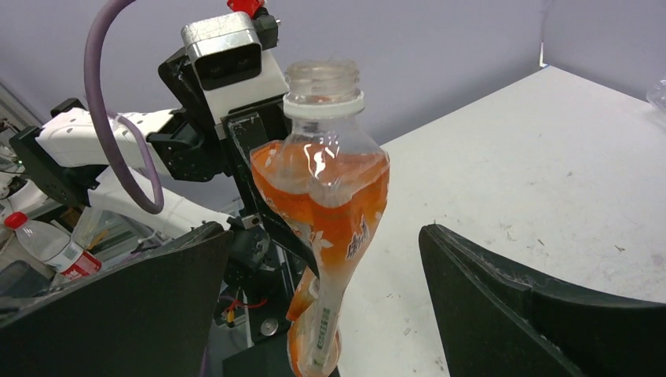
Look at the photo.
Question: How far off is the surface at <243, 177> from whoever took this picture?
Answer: ~251 mm

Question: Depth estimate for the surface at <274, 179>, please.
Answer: ~139 mm

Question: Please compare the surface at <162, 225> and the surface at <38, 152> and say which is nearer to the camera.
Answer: the surface at <38, 152>

